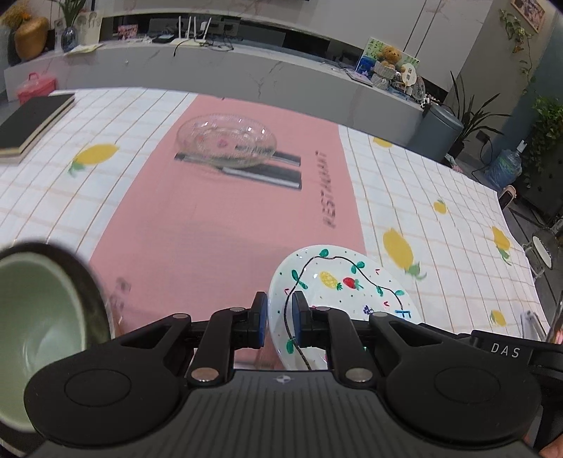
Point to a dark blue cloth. Can't see any dark blue cloth.
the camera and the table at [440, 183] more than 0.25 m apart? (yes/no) Yes.
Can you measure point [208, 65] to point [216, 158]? 1.215 m.
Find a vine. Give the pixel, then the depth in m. [356, 267], 0.213 m
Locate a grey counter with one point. [246, 70]
